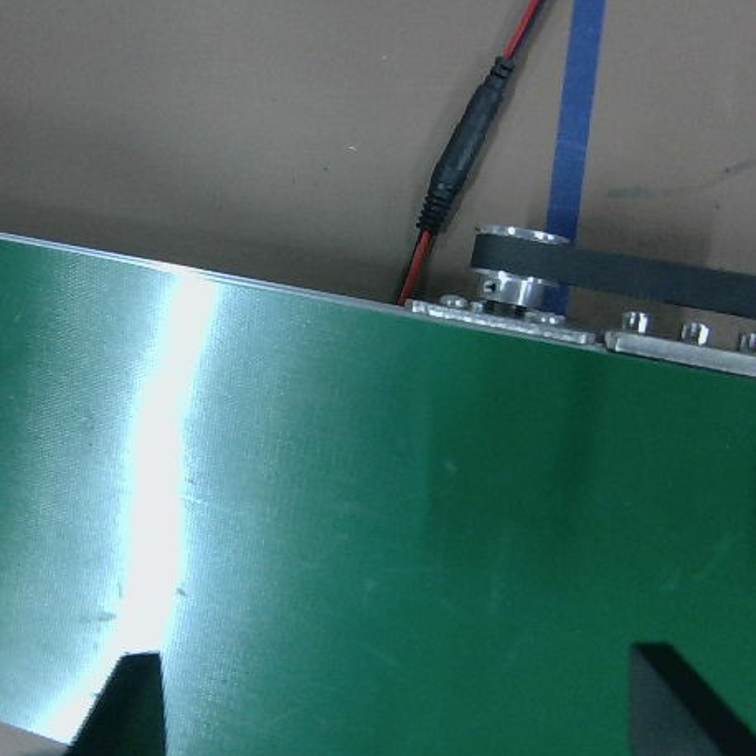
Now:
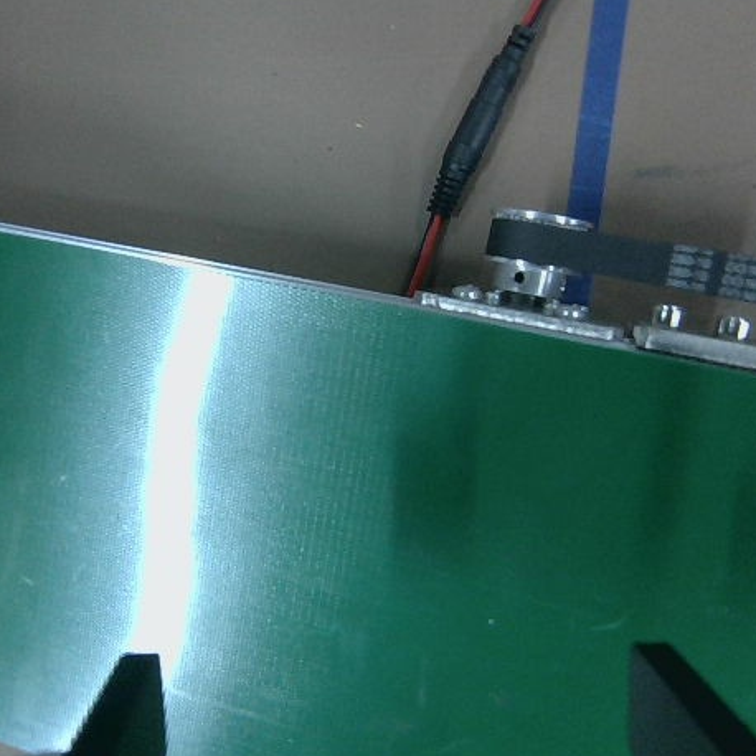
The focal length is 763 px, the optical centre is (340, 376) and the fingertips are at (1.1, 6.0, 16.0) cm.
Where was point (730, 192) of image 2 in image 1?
[695, 211]
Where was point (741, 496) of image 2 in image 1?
[705, 486]
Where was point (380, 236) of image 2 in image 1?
[372, 250]
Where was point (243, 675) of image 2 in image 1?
[237, 673]
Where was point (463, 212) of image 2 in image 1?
[449, 228]
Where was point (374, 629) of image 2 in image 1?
[362, 623]
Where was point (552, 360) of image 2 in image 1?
[530, 362]
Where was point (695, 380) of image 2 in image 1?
[659, 379]
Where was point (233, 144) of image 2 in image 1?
[232, 163]
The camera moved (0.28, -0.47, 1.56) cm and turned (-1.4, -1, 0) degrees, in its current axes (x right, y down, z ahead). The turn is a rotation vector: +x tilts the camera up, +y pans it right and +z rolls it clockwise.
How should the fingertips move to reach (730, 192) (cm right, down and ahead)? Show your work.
Same point in image 1: (695, 211)
Lens distortion: small
Without the rotation = (695, 211) rotated by (1.4, 1, 0) degrees = (713, 190)
Disparity in x = 713 - 730 = -17 px
Pixels from centre = 713 - 340 = 373 px
Depth = (focal length × move right - pixels from centre × move ahead) / disparity = (763 × 0.28 - 373 × 1.56) / (-17) = (213.64 - 581.88) / (-17) = -368.24 / (-17) = 21.7 cm
Right of the camera = (x - centre x) × depth / focal length = (730 - 340) × 21.7 / 763 = 11.1 cm
Down from the camera = (y - centre y) × depth / focal length = (192 - 376) × 21.7 / 763 = -5.2 cm
Offset = (right, down, depth) - fingertips = (11.1, -5.2, 21.7) - (1.1, 6.0, 16.0) = (10.0, -11.2, 5.7) cm
Between the fingers? no
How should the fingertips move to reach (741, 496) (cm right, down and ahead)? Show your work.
Same point in image 1: (705, 486)
Lens distortion: small
Without the rotation = (705, 486) rotated by (1.4, 1, 0) degrees = (720, 468)
Disparity in y = 468 - 496 = -28 px
Pixels from centre = 468 - 376 = 92 px
Depth = (focal length × move down - pixels from centre × move ahead) / disparity = (763 × (-0.47) - 92 × 1.56) / (-28) = (-358.61 - 143.52) / (-28) = -502.13 / (-28) = 17.9 cm
Right of the camera = (x - centre x) × depth / focal length = (741 - 340) × 17.9 / 763 = 9.4 cm
Down from the camera = (y - centre y) × depth / focal length = (496 - 376) × 17.9 / 763 = 2.8 cm
Offset = (right, down, depth) - fingertips = (9.4, 2.8, 17.9) - (1.1, 6.0, 16.0) = (8.3, -3.2, 1.9) cm
Between the fingers? no
